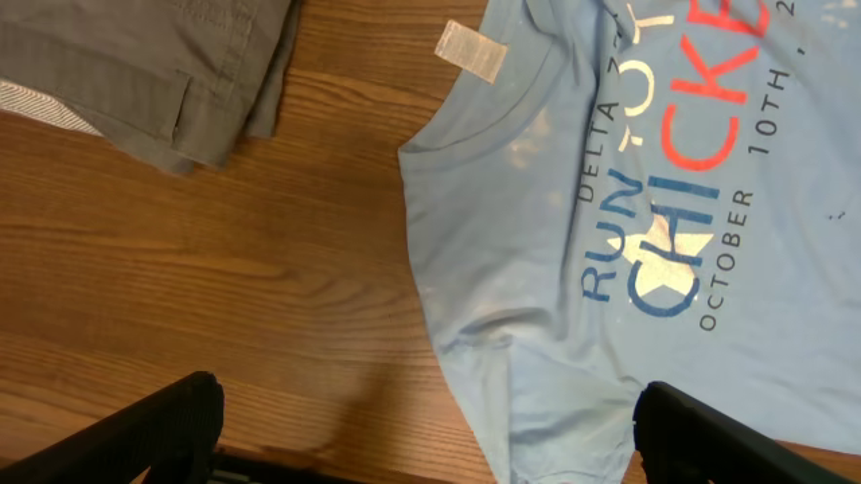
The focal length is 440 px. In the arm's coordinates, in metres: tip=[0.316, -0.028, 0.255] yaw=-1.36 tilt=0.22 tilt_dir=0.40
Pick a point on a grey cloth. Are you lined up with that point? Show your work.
Grey cloth: pixel (163, 67)
Going straight down, the gripper lands at: (445, 208)
Offset right in the picture ~ -0.175 m
Offset up in the picture ~ 0.097 m
Picture right, in the arm's axes = (cos(yaw), sin(yaw)) = (cos(-1.36), sin(-1.36)) = (0.209, -0.978)
Picture up, in the arm's axes = (-sin(yaw), cos(yaw)) = (0.978, 0.209)
Move = offset right * picture right + offset up * picture up = -0.175 * (0.209, -0.978) + 0.097 * (0.978, 0.209) = (0.058, 0.191) m
New position = tip + move = (0.316, -0.028) + (0.058, 0.191) = (0.374, 0.163) m
Length of the move = sqrt(0.058**2 + 0.191**2) = 0.200 m
Lined up (within 0.02 m)? 0.200 >= 0.02, so no
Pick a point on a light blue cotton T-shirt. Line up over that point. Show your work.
Light blue cotton T-shirt: pixel (632, 180)
Going straight down, the gripper lands at: (445, 208)
Offset right in the picture ~ 0.143 m
Offset up in the picture ~ 0.024 m
Picture right, in the arm's axes = (cos(yaw), sin(yaw)) = (cos(-1.36), sin(-1.36)) = (0.209, -0.978)
Picture up, in the arm's axes = (-sin(yaw), cos(yaw)) = (0.978, 0.209)
Move = offset right * picture right + offset up * picture up = 0.143 * (0.209, -0.978) + 0.024 * (0.978, 0.209) = (0.053, -0.135) m
New position = tip + move = (0.316, -0.028) + (0.053, -0.135) = (0.369, -0.163) m
Length of the move = sqrt(0.053**2 + (-0.135)**2) = 0.145 m
Already lined up (within 0.02 m)? 0.145 >= 0.02, so no
